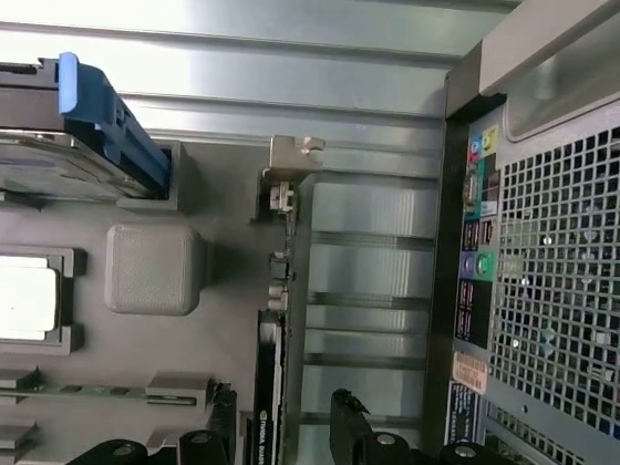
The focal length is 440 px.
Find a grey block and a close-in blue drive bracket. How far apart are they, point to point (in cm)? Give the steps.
Grey block: pixel (156, 260), depth ≈ 13.5 cm
Close-in blue drive bracket: pixel (90, 100), depth ≈ 12.1 cm
Gap in the image plane ≈ 4.7 cm
Depth gap = 13.5 − 12.1 = 1.4 cm
Total distance = √(gap in the image plane² + depth gap²) = √(4.7² + 1.4²) = 4.9 cm
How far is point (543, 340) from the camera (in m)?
0.191
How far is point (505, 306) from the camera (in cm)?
22.1
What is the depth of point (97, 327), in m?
0.276
